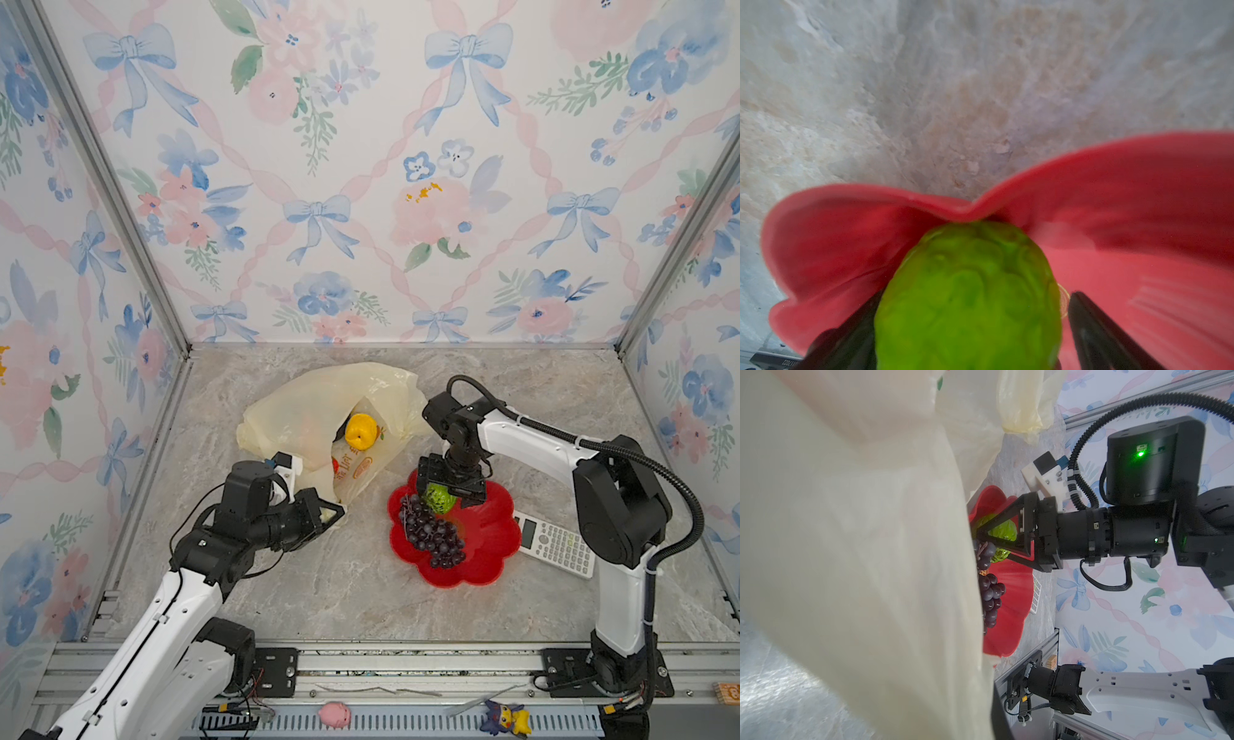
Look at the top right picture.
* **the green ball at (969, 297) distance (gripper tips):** 41 mm
